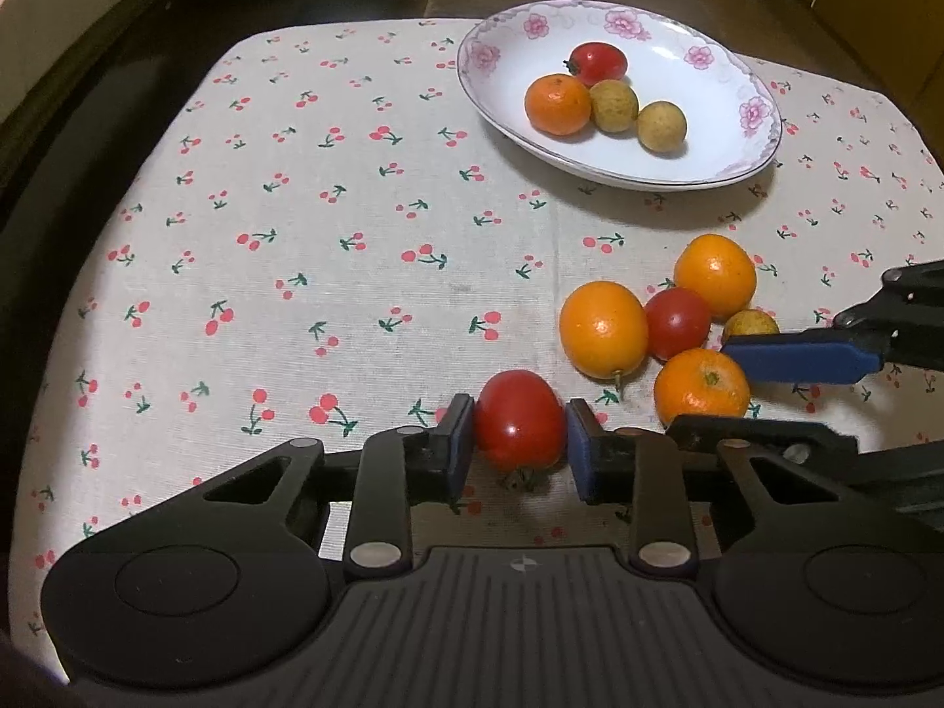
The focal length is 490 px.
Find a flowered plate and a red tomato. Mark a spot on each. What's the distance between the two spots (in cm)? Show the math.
Flowered plate: at (526, 43), depth ≈ 28.2 cm
Red tomato: at (518, 416), depth ≈ 14.5 cm
Gap across the image ≈ 19.8 cm
Depth gap = 28.2 − 14.5 = 13.7 cm
Total distance = √(gap across the image² + depth gap²) = √(19.8² + 13.7²) = 24.1 cm
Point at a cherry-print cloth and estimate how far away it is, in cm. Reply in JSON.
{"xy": [329, 250], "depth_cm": 20.4}
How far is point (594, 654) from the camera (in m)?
0.041
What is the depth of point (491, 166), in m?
0.243
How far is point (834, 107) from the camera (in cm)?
31.1
